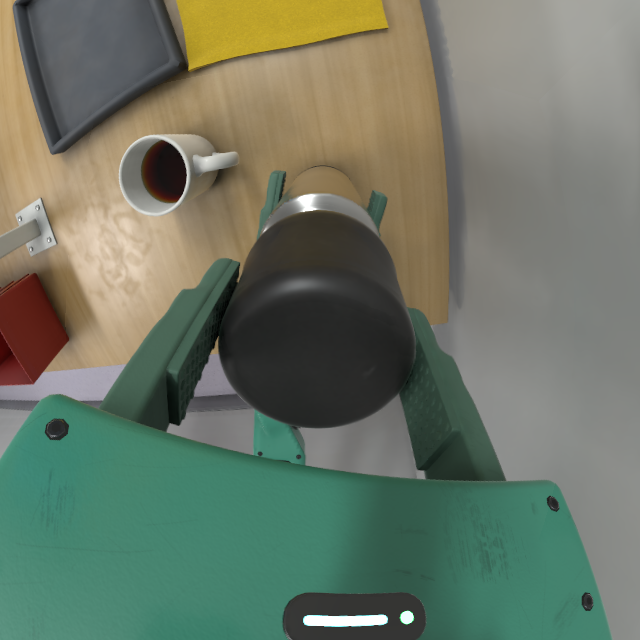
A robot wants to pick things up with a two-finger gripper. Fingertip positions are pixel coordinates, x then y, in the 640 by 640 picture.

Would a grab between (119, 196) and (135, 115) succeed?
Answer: No

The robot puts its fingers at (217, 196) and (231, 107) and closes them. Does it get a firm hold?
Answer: No

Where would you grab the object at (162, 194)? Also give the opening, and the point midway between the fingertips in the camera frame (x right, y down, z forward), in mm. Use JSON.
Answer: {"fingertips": [[183, 206], [196, 129]], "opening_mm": 90, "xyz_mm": [-144, -166, 311]}

